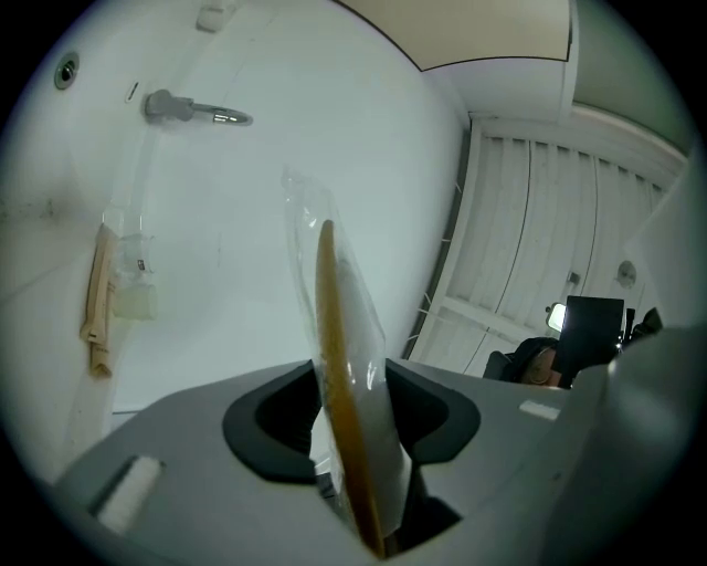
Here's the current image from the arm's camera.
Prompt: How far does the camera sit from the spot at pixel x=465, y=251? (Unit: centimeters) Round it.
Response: It's 146 cm away.

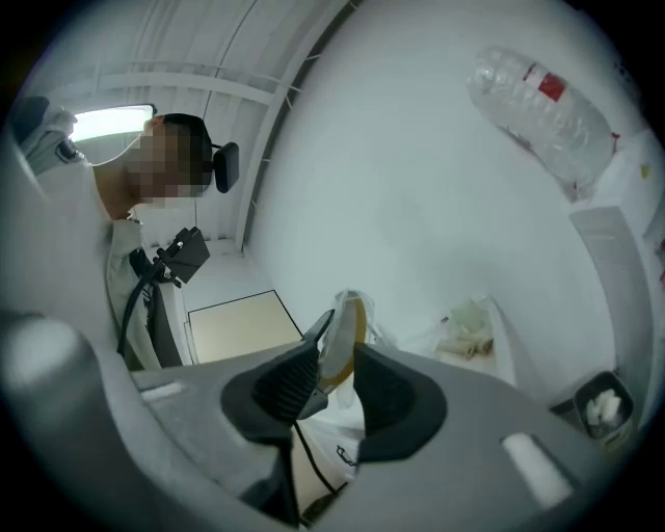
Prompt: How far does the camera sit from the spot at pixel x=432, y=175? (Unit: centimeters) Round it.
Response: It's 50 cm away.

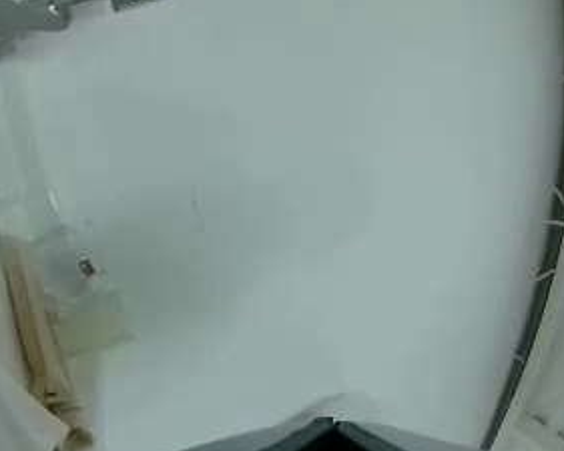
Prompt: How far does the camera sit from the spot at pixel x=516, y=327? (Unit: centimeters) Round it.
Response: It's 140 cm away.

